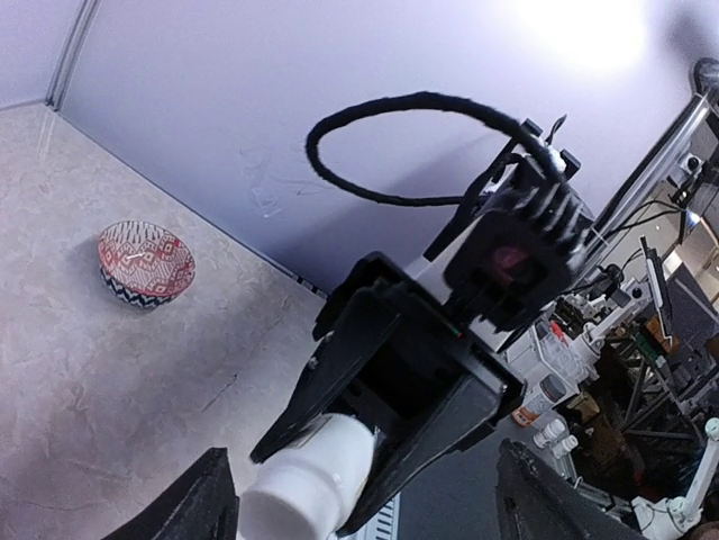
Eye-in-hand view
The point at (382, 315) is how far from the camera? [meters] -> Approx. 0.156 meters
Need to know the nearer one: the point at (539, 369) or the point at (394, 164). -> The point at (394, 164)
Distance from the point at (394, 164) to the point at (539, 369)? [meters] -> Approx. 0.501 meters
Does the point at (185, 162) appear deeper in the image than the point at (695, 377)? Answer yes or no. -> No
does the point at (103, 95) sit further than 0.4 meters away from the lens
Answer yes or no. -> Yes
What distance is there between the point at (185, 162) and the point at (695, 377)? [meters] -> Approx. 4.015 meters
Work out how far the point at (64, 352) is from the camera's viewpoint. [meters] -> Approx. 0.299 meters
